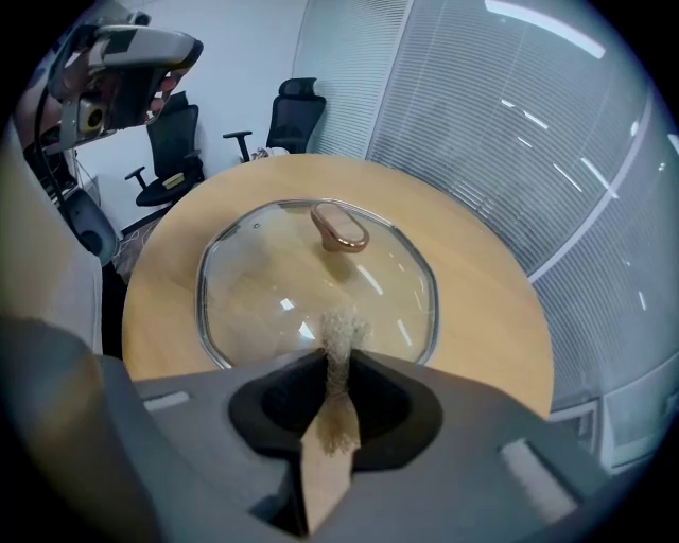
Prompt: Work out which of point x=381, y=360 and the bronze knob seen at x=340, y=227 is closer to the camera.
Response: point x=381, y=360

